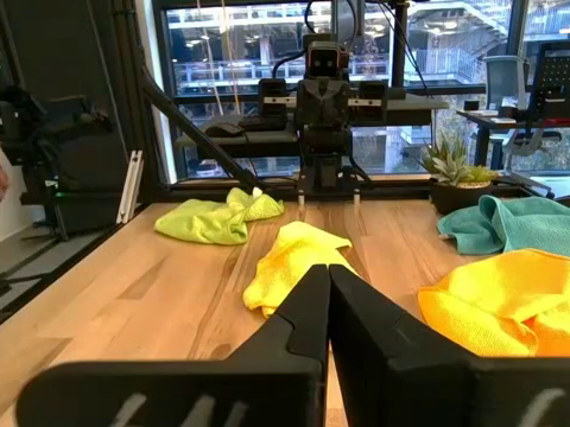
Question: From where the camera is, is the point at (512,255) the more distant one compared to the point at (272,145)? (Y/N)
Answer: N

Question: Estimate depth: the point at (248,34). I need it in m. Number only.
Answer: 3.475

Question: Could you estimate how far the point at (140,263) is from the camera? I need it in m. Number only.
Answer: 0.534

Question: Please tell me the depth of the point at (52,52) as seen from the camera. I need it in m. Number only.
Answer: 2.696

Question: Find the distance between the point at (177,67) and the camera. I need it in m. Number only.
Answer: 3.760

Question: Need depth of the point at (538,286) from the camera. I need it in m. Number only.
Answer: 0.401

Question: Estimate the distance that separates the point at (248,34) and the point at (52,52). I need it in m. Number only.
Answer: 1.582

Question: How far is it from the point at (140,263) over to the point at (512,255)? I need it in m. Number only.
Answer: 0.477

